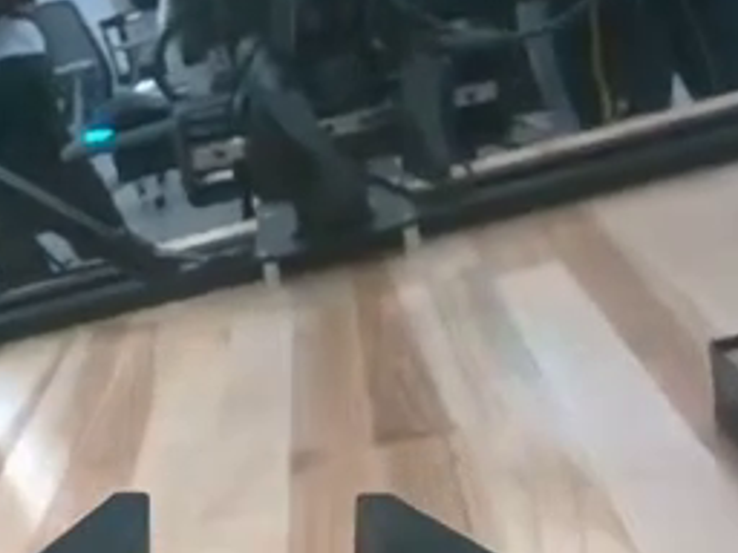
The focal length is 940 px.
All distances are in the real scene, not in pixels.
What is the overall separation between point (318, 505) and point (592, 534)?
0.389 ft

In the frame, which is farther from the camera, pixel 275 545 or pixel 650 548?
pixel 275 545

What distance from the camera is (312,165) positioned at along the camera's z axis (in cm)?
48.5

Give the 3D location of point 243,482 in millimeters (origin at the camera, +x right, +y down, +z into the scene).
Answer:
(-62, 102, 457)

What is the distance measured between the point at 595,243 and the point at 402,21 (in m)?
0.215

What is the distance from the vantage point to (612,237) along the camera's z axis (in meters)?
0.656

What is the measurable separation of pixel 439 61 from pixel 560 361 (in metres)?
0.166

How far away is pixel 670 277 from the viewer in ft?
1.898

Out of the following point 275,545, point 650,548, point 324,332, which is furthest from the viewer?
point 324,332

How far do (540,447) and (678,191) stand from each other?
33.1cm

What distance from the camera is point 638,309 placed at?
54.8 centimetres

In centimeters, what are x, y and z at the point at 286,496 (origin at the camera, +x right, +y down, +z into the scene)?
(-3.9, 10.4, 43.9)

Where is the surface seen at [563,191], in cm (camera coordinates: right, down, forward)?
(13.5, -6.0, 73.7)

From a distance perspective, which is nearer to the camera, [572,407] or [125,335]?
[572,407]

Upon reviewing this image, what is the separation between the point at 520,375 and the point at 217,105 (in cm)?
20.8

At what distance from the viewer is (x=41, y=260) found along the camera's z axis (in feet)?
2.659

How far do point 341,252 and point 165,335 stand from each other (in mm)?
154

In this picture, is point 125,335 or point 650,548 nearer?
point 650,548

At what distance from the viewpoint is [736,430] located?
40.9 centimetres

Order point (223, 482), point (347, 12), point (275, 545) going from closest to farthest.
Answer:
point (275, 545) → point (223, 482) → point (347, 12)

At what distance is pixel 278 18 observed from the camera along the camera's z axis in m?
0.514

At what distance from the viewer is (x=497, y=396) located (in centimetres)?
48.9

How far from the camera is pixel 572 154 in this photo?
78.6 cm
